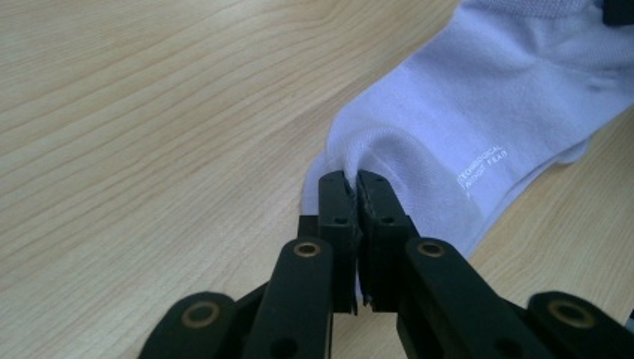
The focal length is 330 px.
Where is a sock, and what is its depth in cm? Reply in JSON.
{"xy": [488, 109], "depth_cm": 16.6}
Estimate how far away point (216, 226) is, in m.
0.142
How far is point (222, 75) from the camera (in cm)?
17.3
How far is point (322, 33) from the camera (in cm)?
19.5
